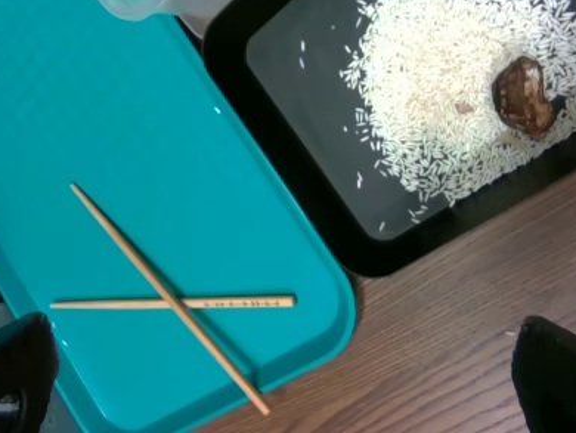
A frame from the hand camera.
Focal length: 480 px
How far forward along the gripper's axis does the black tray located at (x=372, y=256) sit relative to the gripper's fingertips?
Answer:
Roughly 7.3 inches
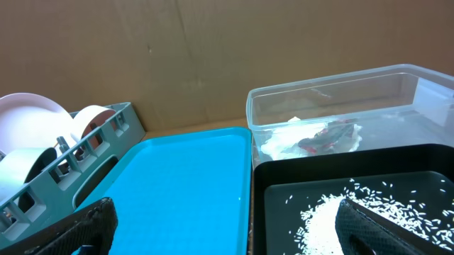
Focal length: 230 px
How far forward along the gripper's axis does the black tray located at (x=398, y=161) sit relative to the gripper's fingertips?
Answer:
Roughly 8.1 inches
